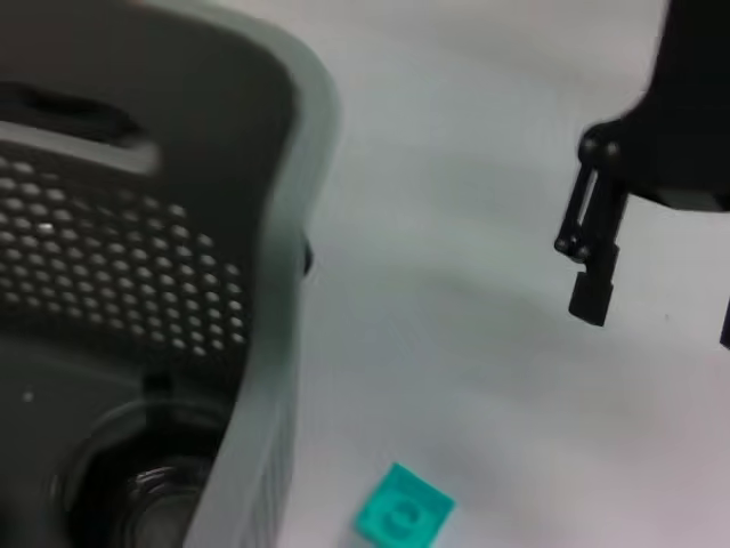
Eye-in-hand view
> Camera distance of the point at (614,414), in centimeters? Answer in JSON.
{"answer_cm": 34.2}
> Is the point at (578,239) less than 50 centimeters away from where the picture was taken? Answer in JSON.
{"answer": true}
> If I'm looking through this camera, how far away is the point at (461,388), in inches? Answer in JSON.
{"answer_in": 13.6}
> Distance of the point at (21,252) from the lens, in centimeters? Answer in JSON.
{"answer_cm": 28.8}
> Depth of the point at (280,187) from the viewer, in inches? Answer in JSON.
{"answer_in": 5.7}
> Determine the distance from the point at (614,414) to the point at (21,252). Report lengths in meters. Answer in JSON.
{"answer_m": 0.280}
